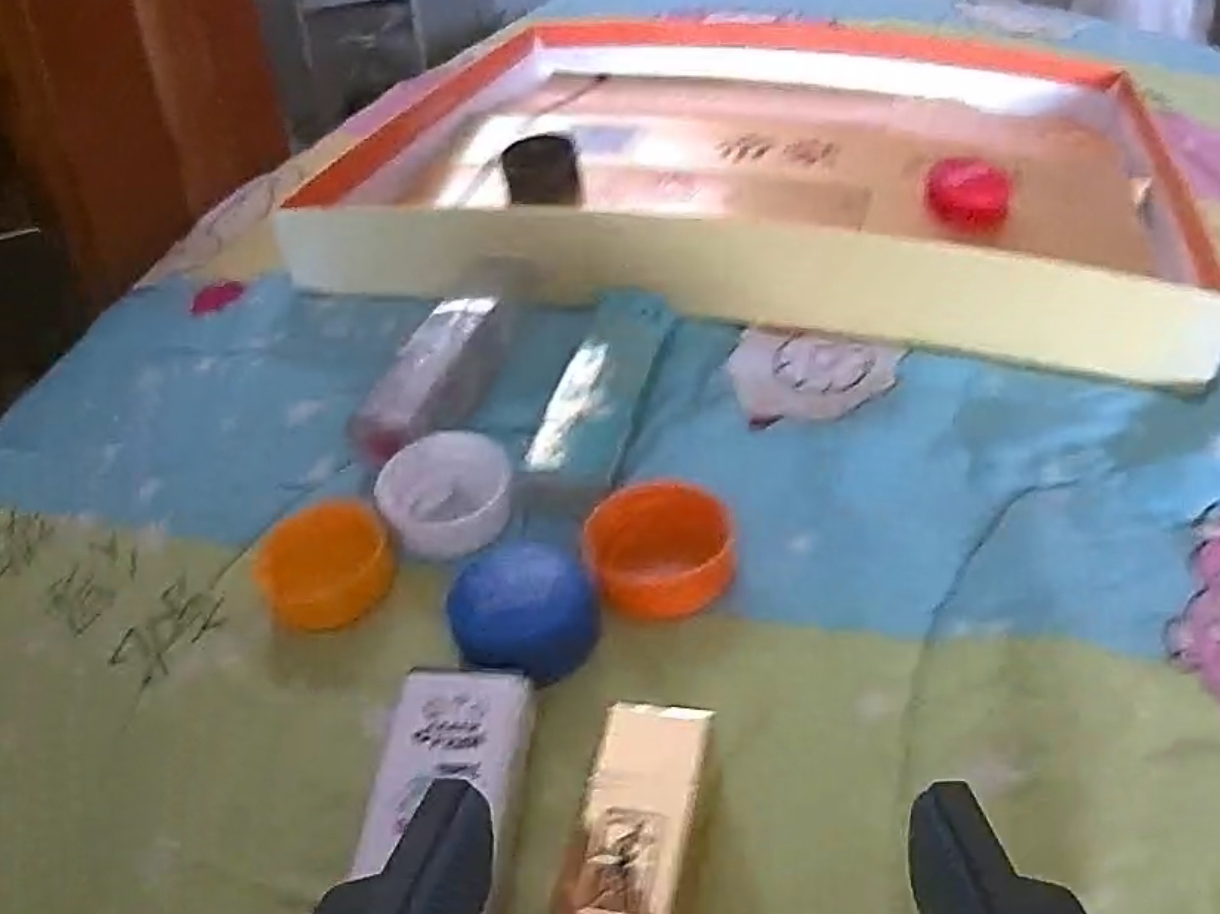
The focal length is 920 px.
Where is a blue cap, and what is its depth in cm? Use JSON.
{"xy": [524, 607], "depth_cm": 17.2}
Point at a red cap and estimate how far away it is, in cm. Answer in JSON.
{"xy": [966, 190], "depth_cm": 28.3}
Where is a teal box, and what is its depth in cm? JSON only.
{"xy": [601, 391], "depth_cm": 22.2}
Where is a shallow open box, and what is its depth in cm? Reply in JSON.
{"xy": [725, 281], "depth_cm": 24.7}
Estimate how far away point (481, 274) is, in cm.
25.2
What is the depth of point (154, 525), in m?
0.207
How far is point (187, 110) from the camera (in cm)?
31.4
